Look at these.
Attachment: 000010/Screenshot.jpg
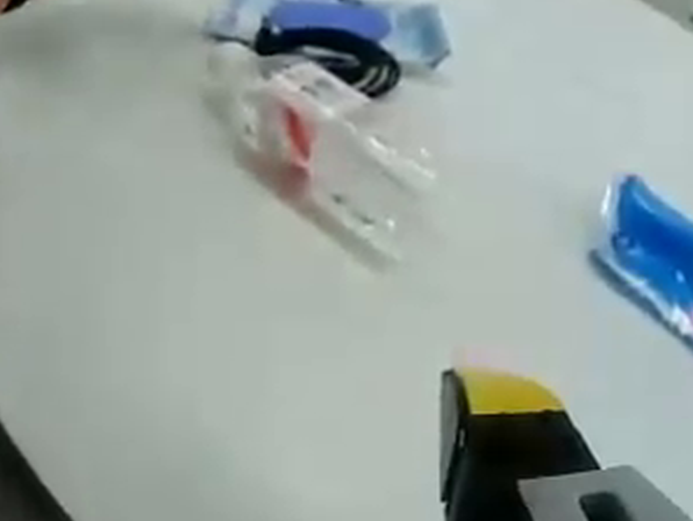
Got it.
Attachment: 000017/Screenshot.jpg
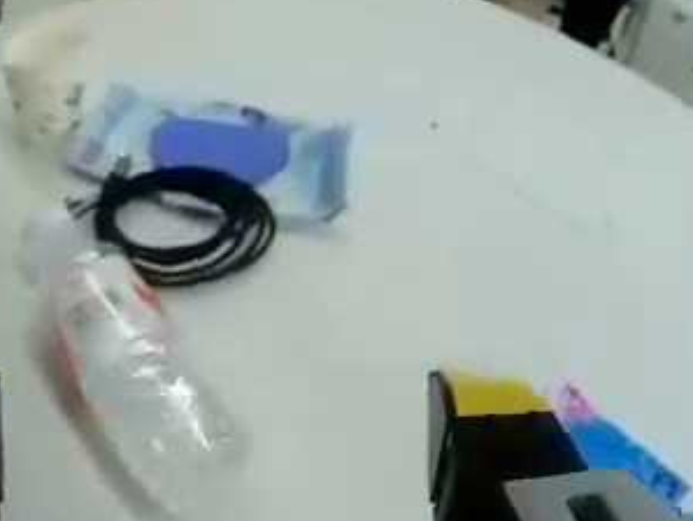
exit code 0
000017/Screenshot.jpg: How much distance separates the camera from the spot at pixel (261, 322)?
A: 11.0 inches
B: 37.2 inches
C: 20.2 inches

A

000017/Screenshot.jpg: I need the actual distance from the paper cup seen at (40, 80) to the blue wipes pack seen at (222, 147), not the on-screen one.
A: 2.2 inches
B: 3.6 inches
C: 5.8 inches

C

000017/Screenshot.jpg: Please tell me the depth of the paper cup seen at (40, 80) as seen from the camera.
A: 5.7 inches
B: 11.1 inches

B

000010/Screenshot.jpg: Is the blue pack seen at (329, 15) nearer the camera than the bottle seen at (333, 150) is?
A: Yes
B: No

B

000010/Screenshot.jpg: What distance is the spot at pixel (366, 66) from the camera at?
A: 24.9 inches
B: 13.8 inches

B

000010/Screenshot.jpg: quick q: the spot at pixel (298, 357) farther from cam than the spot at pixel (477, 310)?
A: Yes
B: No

B

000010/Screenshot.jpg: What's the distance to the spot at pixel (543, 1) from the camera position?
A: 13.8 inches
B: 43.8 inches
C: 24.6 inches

C

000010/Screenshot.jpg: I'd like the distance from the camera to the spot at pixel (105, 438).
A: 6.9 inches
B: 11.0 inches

A

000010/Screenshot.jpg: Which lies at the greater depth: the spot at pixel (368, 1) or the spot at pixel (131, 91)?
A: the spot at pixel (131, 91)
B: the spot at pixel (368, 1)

B

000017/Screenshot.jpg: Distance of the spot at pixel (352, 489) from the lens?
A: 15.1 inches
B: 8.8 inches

B

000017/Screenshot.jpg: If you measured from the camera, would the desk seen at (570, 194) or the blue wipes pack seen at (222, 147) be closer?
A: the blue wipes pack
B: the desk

A

